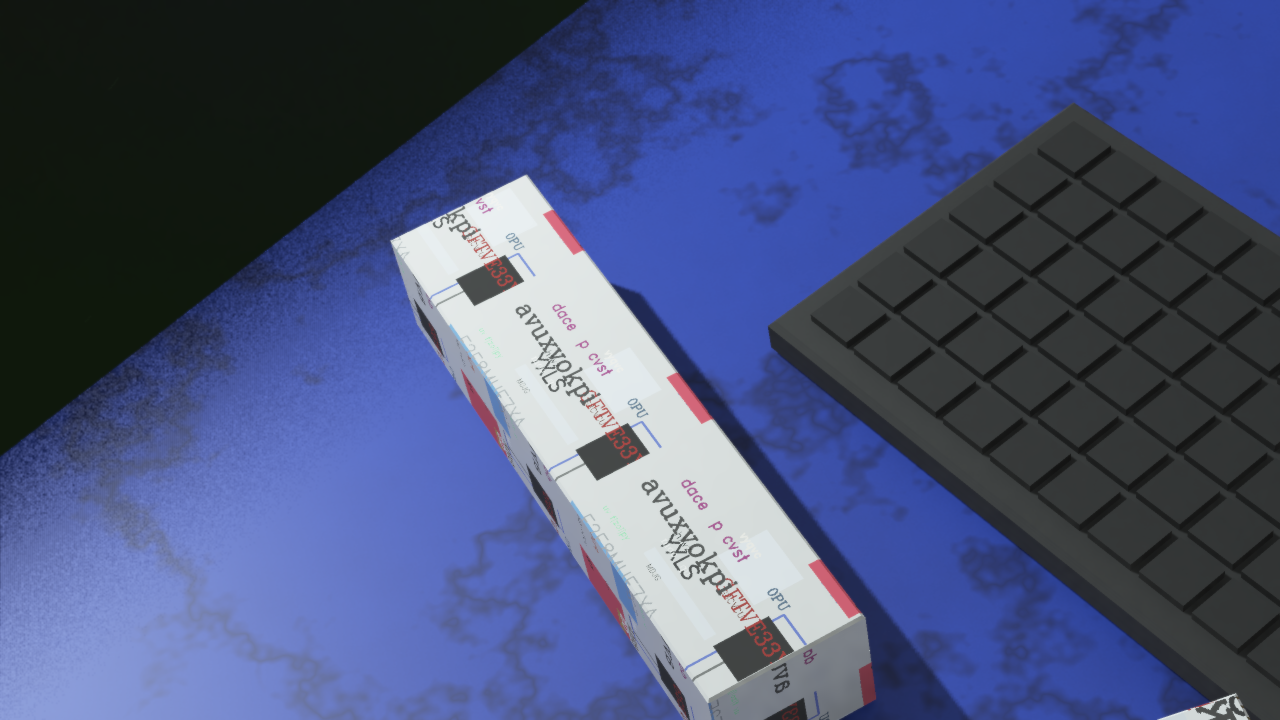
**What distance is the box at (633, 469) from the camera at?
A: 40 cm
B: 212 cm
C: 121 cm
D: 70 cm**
D

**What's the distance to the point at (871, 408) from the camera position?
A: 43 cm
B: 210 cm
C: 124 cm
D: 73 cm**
D

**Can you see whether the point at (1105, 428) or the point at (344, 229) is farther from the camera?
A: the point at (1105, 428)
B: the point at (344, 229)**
B

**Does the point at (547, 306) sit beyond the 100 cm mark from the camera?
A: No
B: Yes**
A

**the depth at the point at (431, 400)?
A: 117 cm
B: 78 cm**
B

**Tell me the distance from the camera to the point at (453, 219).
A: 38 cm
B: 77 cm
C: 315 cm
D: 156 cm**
B

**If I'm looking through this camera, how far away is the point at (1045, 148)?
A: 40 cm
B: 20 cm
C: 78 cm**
C

